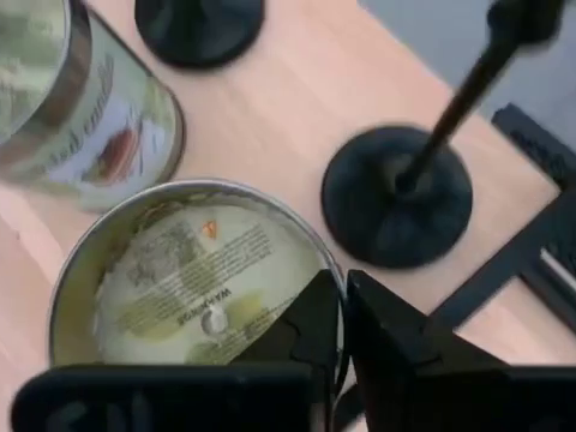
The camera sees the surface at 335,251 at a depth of 197 millimeters.
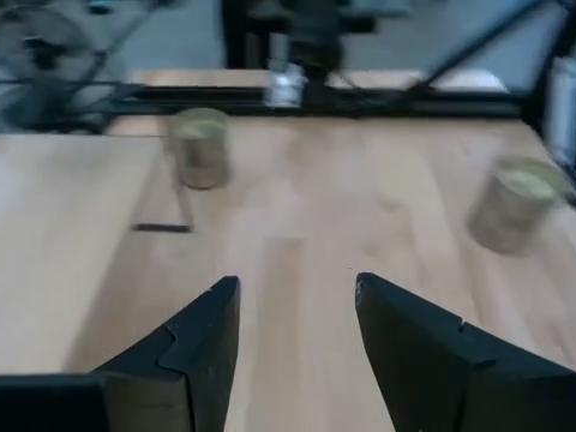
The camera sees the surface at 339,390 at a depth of 372 millimeters.
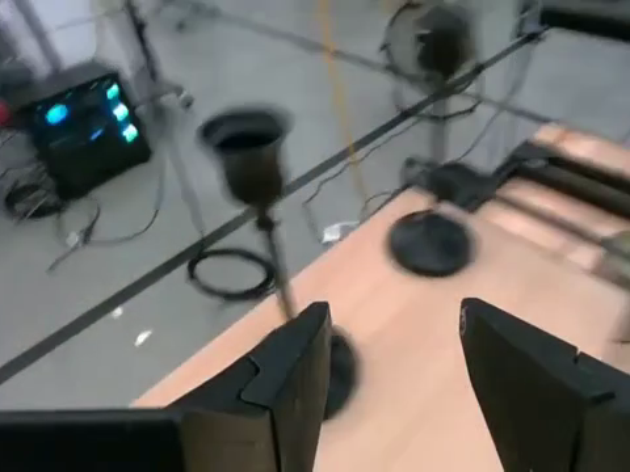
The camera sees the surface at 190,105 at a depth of 2732 millimeters.
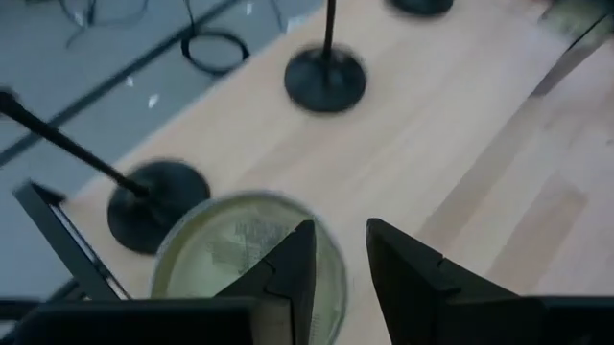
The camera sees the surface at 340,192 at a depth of 225 millimeters.
